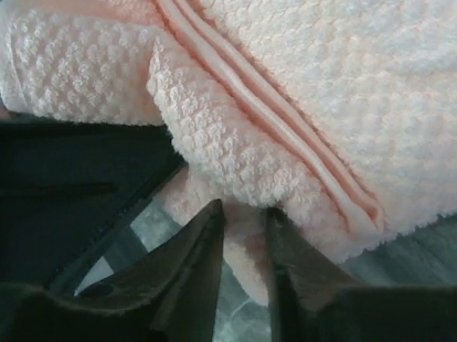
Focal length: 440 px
Q1. In this picture, the pink towel at (362, 64) is left of the gripper or right? Use a full sentence.
A1. In the photo, the pink towel at (362, 64) is found to the right of the gripper.

Q2. Let me know the depth of the pink towel at (362, 64). A rough figure will do. Use a full sentence.
A2. Measured from the camera, the pink towel at (362, 64) is 10 cm away.

